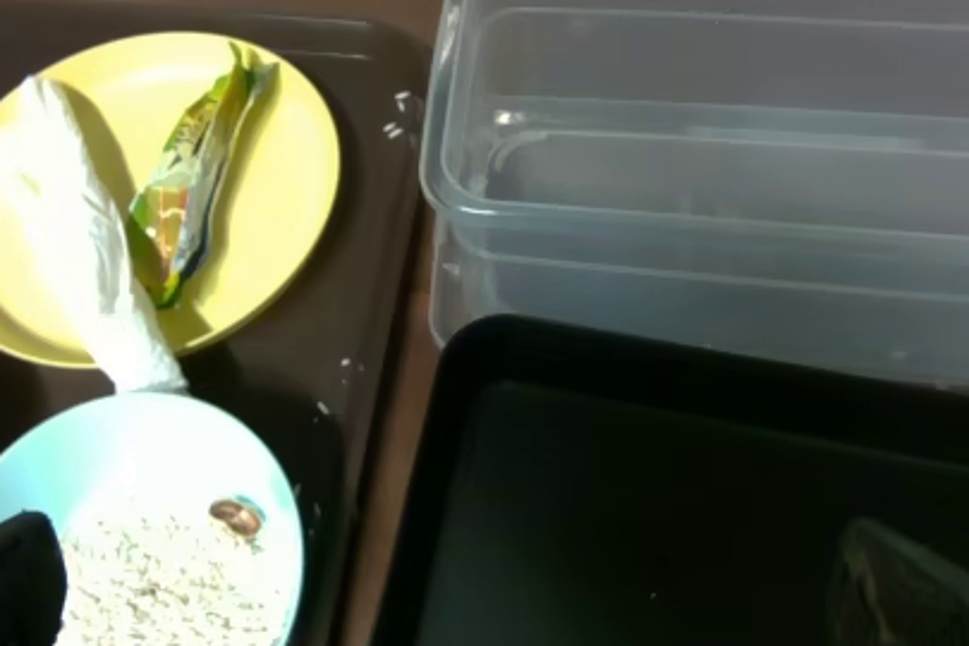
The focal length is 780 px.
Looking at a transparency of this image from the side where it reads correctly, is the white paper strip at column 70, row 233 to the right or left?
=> left
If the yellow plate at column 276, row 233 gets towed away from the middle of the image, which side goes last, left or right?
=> right
